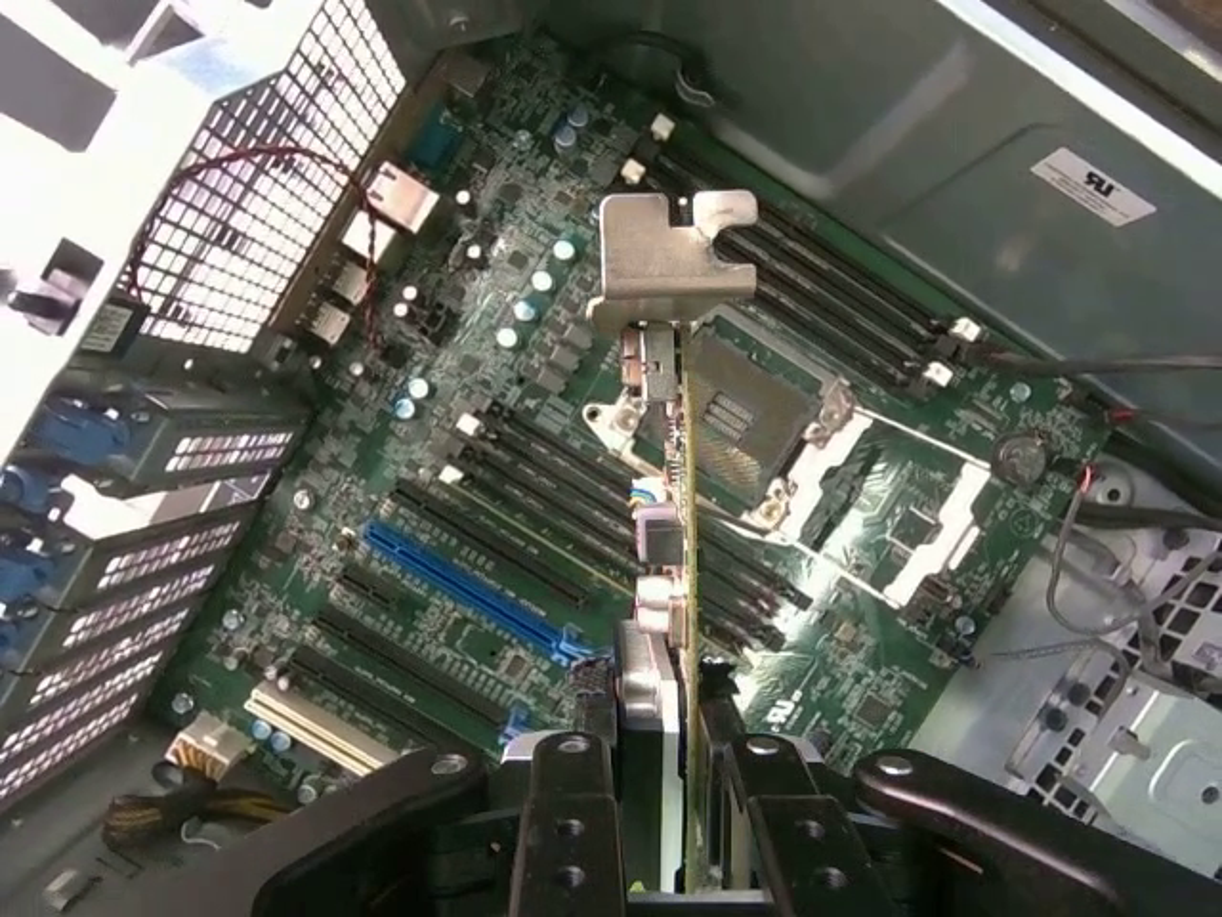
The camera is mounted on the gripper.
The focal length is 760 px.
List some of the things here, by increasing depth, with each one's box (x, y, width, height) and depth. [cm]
1. black cable: [101, 768, 187, 82]; 24.6 cm
2. black cable: [1186, 671, 36, 26]; 25.9 cm
3. black cable: [588, 31, 128, 76]; 27.7 cm
4. black cable: [964, 348, 258, 28]; 28.4 cm
5. black cable: [1136, 548, 86, 136]; 30.3 cm
6. black cable: [1106, 407, 116, 23]; 30.6 cm
7. black cable: [1106, 430, 116, 88]; 32.9 cm
8. black cable: [1077, 502, 145, 31]; 33.0 cm

